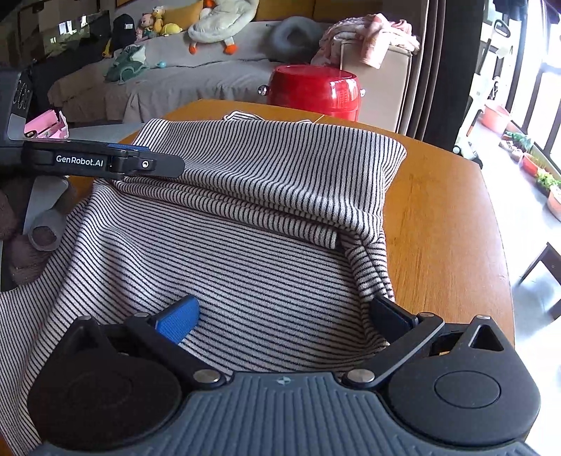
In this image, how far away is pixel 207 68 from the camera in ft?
3.73

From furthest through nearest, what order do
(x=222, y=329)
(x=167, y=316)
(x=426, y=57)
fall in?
(x=426, y=57) > (x=222, y=329) > (x=167, y=316)

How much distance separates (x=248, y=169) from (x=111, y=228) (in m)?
0.13

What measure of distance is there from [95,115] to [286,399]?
202.5 centimetres

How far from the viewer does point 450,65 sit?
2.919ft

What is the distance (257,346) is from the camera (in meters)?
0.14

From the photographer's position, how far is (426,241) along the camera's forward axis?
0.667 ft

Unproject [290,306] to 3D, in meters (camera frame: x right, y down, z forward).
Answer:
(0.004, 0.041, 0.155)

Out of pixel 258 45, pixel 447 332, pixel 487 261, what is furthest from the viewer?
pixel 258 45

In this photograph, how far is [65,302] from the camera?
5.00 inches

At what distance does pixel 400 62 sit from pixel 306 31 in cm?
73.4

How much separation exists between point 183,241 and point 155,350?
5.13 inches

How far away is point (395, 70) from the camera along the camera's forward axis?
0.68 m

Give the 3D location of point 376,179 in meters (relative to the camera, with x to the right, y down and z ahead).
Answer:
(0.074, -0.046, 0.195)

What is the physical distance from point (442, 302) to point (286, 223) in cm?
13.0

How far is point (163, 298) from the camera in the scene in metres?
0.15

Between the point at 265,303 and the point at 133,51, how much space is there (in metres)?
2.35

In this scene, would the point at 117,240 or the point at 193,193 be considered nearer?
the point at 117,240

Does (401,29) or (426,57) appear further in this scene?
(426,57)

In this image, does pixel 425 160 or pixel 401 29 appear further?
pixel 401 29

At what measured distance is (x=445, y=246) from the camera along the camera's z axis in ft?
0.66

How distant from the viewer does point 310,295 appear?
160 mm

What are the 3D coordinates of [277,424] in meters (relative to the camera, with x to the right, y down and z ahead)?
(-0.001, 0.037, 0.042)
